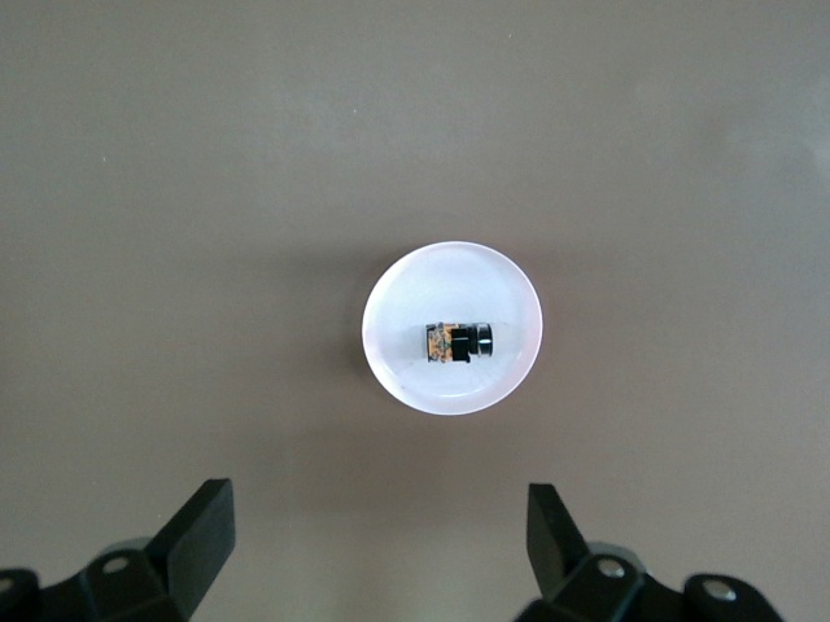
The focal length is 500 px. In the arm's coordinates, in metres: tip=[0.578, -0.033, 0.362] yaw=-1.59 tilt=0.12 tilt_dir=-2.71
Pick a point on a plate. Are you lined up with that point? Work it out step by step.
Plate: at (448, 281)
Spot straight below the gripper: (386, 295)
Gap right in the picture ≈ 0.064 m
Gap up in the picture ≈ 0.012 m
Picture right, in the arm's axes = (cos(yaw), sin(yaw)) = (cos(-1.59), sin(-1.59)) = (-0.019, -1.000)
Picture up, in the arm's axes = (-sin(yaw), cos(yaw)) = (1.000, -0.019)
Move = gap right × picture right + gap up × picture up = 0.064 × (-0.019, -1.000) + 0.012 × (1.000, -0.019) = (0.011, -0.064) m
Goal = tip + move = (0.578, -0.033) + (0.011, -0.064) = (0.589, -0.097) m
Distance to move = √(0.011² + (-0.064)²) = 0.065 m
Lined up (within 0.02 m)? 0.065 ≥ 0.02, so no
